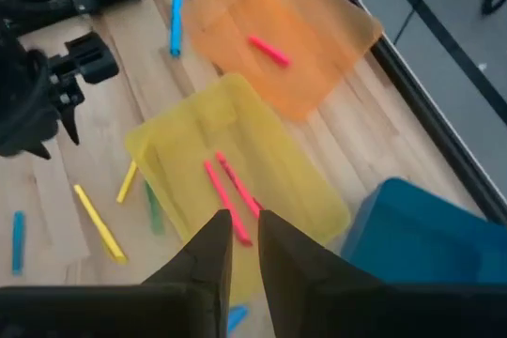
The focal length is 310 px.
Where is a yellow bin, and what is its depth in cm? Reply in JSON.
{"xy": [223, 121], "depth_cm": 47.5}
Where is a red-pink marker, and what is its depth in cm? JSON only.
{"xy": [278, 56], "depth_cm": 49.6}
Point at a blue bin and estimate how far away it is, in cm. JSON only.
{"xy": [420, 242], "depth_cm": 41.6}
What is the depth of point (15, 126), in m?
0.21
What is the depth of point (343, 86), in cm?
48.9
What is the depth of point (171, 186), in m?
0.45
